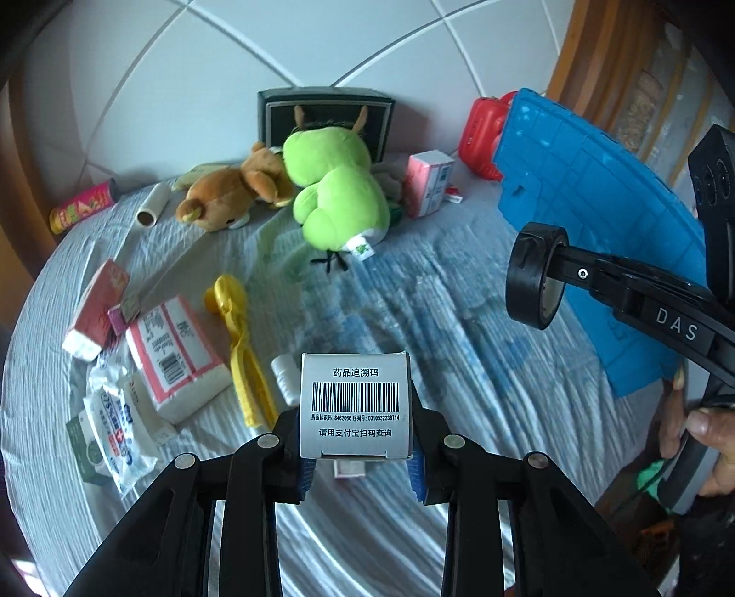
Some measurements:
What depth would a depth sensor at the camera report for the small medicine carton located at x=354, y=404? 7.3 cm
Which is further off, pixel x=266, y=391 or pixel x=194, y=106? pixel x=194, y=106
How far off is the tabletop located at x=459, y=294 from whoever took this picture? 40.8 cm
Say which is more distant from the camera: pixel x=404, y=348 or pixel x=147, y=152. pixel x=147, y=152
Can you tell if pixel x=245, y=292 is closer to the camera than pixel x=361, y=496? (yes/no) no
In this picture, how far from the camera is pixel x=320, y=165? 35.5 cm
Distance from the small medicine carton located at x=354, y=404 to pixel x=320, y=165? 36.9 cm
